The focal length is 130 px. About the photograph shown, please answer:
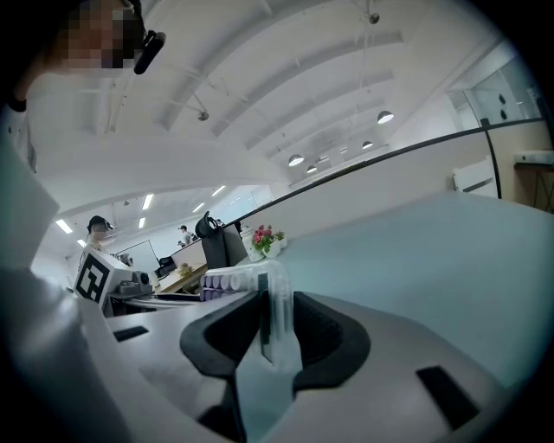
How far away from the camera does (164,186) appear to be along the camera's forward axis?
1928 mm

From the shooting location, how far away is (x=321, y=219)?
67.6 cm

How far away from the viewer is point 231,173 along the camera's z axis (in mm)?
3365

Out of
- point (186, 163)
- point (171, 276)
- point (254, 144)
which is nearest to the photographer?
point (171, 276)

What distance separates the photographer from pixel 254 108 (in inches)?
100.66

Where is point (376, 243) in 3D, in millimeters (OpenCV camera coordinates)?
(307, 53, 344)

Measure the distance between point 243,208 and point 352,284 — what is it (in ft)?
18.251

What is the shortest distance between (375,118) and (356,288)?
653.8cm

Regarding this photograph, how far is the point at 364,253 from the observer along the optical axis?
1.097 ft

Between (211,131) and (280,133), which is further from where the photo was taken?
(280,133)

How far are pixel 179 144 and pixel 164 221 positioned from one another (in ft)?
11.567

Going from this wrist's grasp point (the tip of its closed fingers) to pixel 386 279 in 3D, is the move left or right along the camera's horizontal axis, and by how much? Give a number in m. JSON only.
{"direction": "right", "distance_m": 0.233}

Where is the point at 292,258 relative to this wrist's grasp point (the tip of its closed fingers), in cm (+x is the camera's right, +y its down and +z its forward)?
(6.8, 7.7, 41.1)

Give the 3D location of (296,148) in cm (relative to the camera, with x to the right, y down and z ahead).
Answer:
(79.0, -317.7, 484.3)

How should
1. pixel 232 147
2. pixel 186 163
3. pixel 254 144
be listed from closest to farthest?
1. pixel 186 163
2. pixel 232 147
3. pixel 254 144

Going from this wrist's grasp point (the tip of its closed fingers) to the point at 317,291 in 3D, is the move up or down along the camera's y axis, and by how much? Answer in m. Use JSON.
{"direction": "down", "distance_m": 0.101}

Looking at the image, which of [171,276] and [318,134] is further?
[318,134]

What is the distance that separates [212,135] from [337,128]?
15.063 ft

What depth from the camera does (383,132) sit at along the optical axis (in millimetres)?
3759

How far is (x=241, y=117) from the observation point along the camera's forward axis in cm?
267.1

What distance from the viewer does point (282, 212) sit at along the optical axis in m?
0.765

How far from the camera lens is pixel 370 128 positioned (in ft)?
12.799

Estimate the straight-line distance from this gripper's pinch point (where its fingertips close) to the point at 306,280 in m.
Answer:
0.270

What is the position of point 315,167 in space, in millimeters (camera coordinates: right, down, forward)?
(1749, -2679, 5532)

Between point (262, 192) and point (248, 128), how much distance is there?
8.098 ft

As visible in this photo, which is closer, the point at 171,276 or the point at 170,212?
the point at 171,276

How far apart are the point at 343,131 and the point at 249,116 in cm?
397.4
